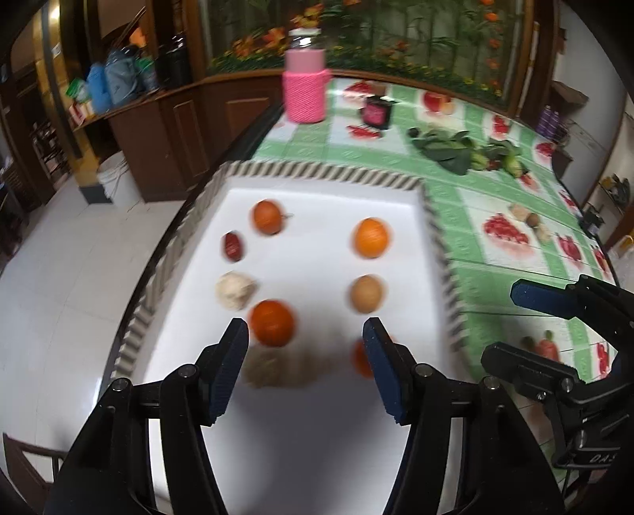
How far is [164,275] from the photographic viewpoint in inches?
6.58

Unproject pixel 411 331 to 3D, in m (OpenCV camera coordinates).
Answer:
(0.081, 0.055, 0.168)

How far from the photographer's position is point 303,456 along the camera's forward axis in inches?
4.58

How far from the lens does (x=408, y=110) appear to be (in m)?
0.458

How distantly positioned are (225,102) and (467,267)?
1.350 meters

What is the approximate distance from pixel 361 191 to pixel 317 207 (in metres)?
0.050

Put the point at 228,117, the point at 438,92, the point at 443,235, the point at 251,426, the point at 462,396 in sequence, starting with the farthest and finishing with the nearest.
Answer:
the point at 228,117 → the point at 438,92 → the point at 443,235 → the point at 251,426 → the point at 462,396

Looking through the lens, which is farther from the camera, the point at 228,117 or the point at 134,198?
the point at 134,198

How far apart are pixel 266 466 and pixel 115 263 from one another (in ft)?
4.936

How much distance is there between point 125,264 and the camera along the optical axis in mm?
1126

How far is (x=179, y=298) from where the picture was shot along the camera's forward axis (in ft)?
0.602

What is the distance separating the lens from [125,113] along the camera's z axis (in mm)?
892

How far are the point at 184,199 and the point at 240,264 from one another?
1.466m

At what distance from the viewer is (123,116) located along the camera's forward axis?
0.905 metres

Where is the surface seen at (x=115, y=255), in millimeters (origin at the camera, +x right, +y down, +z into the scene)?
(-1159, -24, 1161)

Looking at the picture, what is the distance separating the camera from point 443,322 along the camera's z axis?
6.26 inches

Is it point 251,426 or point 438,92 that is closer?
point 251,426

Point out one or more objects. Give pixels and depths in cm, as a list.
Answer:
- small dark jar (377, 113): 37.4 cm
- white tray (317, 435): 12.5 cm
- pink knitted jar (305, 92): 35.1 cm
